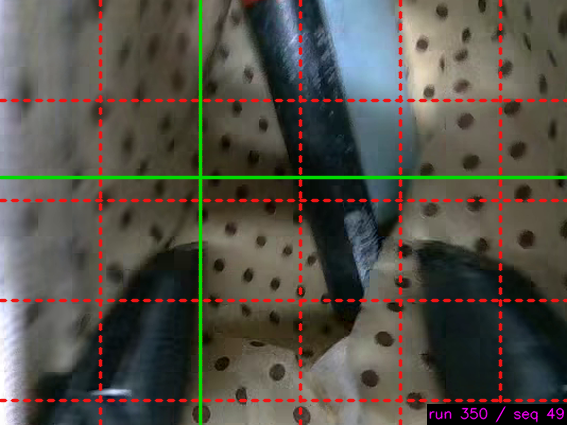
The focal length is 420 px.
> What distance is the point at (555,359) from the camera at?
6.2 centimeters
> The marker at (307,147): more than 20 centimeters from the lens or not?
No
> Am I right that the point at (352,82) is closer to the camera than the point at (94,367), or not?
No
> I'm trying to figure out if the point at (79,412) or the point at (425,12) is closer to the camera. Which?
The point at (79,412)
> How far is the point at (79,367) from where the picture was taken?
6.2 centimeters
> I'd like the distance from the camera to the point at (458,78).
12.1 centimeters
